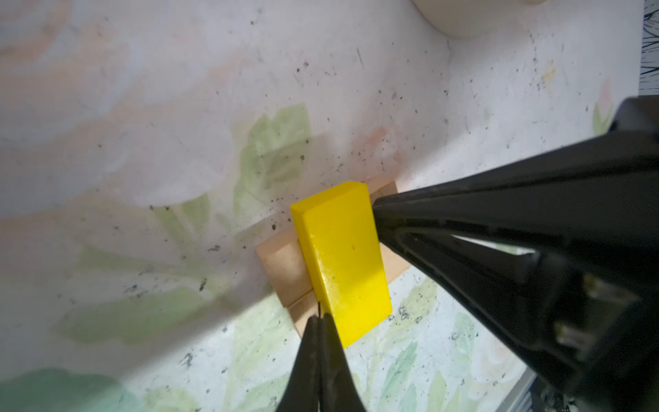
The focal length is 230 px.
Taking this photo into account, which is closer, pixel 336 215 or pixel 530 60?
pixel 336 215

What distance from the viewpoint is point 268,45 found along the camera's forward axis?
9.7cm

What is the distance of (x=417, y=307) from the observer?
16.2 cm

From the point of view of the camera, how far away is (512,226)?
6.2 cm

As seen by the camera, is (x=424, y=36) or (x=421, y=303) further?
(x=421, y=303)

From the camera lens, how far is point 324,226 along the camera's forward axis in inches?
3.42

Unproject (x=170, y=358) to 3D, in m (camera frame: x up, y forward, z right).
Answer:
(-0.062, 0.096, -0.062)

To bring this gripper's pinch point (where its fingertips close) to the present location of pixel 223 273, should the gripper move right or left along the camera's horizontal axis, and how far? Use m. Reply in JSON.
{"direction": "left", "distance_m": 0.042}

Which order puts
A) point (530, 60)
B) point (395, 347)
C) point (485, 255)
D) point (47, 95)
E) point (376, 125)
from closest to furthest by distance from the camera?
point (47, 95), point (485, 255), point (376, 125), point (395, 347), point (530, 60)

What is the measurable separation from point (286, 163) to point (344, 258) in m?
0.05

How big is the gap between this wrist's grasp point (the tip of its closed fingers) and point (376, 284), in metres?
0.03

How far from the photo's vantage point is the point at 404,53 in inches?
5.12

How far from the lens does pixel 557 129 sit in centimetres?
22.4

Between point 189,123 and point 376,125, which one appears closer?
point 189,123

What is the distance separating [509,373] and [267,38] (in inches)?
13.94

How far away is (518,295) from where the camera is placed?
83 mm

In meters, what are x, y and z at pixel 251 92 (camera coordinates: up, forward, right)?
(0.041, 0.097, -0.029)

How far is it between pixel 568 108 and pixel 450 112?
0.18m

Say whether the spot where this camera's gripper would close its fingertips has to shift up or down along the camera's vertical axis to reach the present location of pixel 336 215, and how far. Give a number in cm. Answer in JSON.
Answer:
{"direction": "up", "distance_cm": 4.5}

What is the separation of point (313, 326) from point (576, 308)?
0.08 meters

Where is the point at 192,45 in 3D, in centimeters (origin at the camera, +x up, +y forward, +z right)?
(5.3, 8.6, -4.8)

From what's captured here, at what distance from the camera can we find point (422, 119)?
0.465 ft

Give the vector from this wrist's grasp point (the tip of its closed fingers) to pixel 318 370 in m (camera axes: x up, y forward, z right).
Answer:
(0.004, -0.026, 0.000)

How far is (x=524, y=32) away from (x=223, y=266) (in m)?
0.26

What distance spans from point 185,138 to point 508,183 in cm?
11.3

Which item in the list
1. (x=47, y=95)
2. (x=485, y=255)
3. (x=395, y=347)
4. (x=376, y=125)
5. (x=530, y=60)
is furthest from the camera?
(x=530, y=60)

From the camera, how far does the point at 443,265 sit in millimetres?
91
